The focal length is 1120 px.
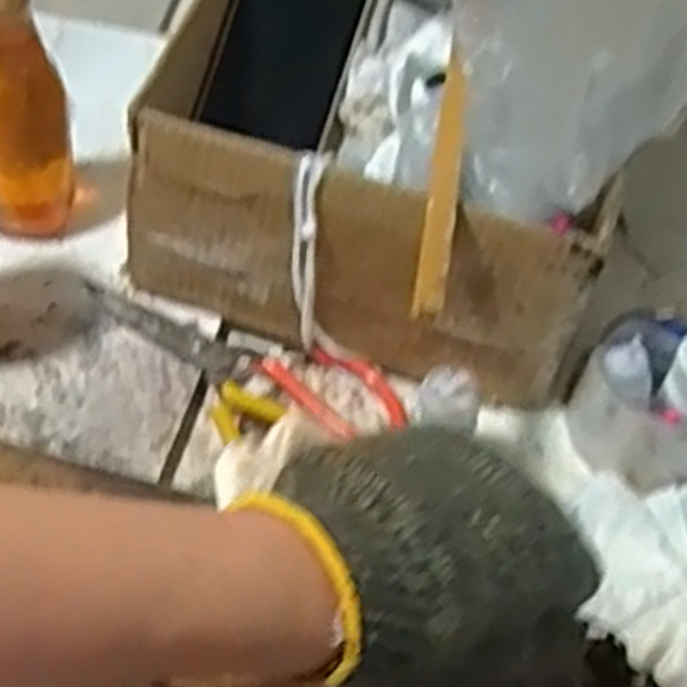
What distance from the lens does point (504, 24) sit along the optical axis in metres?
0.543

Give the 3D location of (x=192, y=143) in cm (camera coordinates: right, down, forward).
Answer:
(-7.6, -9.7, 57.1)

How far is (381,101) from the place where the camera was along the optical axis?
693 mm

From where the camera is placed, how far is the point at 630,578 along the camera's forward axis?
0.564 metres

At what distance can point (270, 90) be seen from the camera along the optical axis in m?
0.743

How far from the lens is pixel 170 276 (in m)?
0.649

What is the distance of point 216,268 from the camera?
0.640m

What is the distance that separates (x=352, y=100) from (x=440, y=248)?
213 millimetres

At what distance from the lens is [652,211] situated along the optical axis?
79.1cm

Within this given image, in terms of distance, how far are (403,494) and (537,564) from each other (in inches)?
1.95

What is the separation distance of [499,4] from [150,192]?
193mm

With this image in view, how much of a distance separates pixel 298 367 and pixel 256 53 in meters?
0.208

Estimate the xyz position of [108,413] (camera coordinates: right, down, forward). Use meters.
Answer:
(-0.129, 0.038, 0.608)

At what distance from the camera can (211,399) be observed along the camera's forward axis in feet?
2.043

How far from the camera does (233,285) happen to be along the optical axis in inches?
25.45

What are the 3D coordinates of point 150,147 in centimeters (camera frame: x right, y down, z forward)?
(-9.9, -9.8, 58.1)
